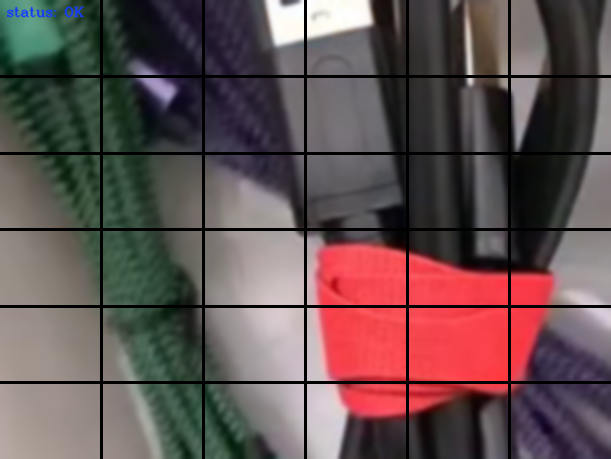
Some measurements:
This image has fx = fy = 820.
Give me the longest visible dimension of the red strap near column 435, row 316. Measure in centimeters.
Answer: 2.4
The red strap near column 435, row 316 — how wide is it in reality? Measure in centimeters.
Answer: 1.6
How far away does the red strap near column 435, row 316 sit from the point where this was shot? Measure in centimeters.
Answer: 8.7
